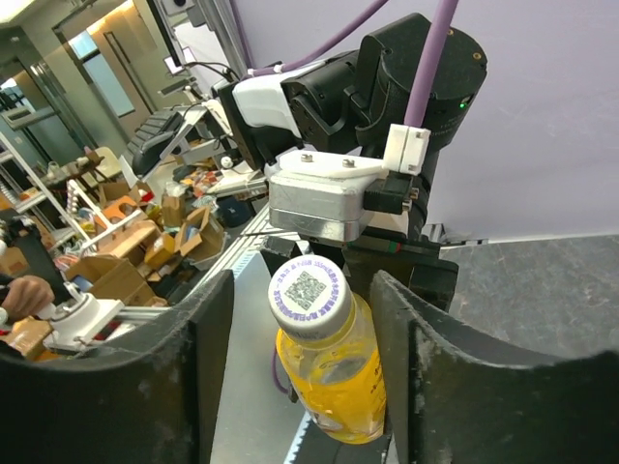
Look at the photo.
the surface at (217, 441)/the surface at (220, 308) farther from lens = The surface at (217, 441)
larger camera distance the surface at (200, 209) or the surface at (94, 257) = The surface at (200, 209)
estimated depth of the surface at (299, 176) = 17 centimeters
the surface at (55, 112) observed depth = 494 centimeters
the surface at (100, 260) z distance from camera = 232 centimeters
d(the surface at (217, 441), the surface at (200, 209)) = 255 centimeters
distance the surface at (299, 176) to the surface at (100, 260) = 251 centimeters
